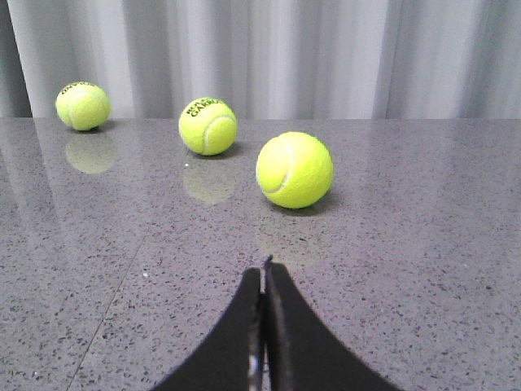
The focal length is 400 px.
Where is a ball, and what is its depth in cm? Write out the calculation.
Location: (294, 170)
Edge pixels: (256, 170), (333, 170)
Apparent span = 333 − 256 = 77 px
Real span ≈ 6.5 cm
Depth = focal length × real span ÷ apparent span = 400 × 6.5 ÷ 77 = 33.8 cm
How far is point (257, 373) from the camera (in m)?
0.067
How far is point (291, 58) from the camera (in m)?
0.624
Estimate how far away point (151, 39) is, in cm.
61.5
